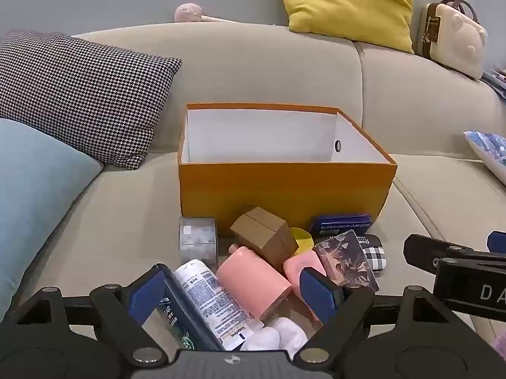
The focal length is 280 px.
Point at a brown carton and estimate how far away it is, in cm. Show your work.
Position in the image: (264, 234)
Edges: (239, 217), (293, 253)
Size in the image = √((293 - 239)² + (253 - 217)²) = 65 px
Actual size ≈ 7.4 cm
Distance from the camera = focal length · actual size / size in the image = 280 · 7.4 / 65 = 31.9 cm
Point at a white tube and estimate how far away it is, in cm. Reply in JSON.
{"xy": [209, 301], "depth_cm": 27.3}
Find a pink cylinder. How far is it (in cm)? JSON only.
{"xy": [253, 285], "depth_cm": 26.9}
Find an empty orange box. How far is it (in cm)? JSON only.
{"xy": [283, 187], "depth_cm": 32.5}
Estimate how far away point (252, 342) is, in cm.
24.9
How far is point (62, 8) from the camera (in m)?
0.53
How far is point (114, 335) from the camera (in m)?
0.07
